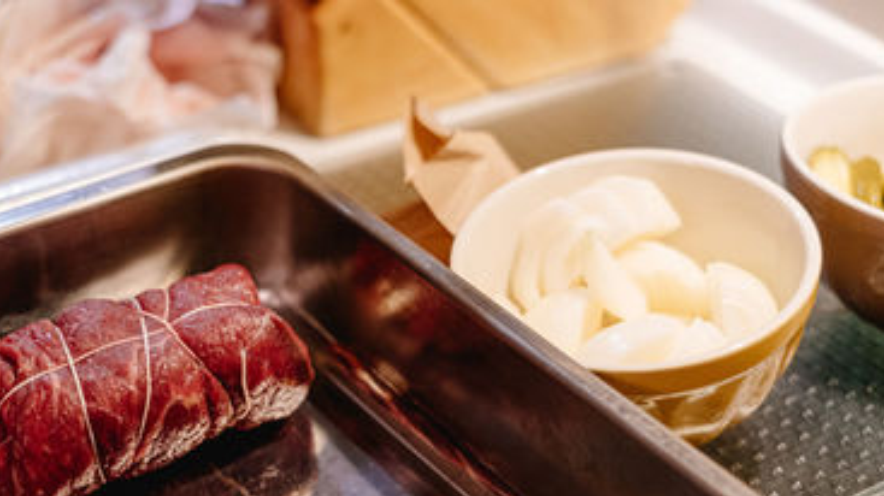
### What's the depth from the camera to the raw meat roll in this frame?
roughly 54.9 cm

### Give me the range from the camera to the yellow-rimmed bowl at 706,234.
roughly 59.0 cm

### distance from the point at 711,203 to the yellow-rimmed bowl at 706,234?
roughly 1.1 cm

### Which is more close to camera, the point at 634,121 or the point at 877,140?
the point at 877,140

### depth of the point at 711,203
roughly 58.6 cm

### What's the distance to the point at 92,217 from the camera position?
roughly 61.4 cm

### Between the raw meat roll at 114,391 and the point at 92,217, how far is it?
roughly 9.1 cm

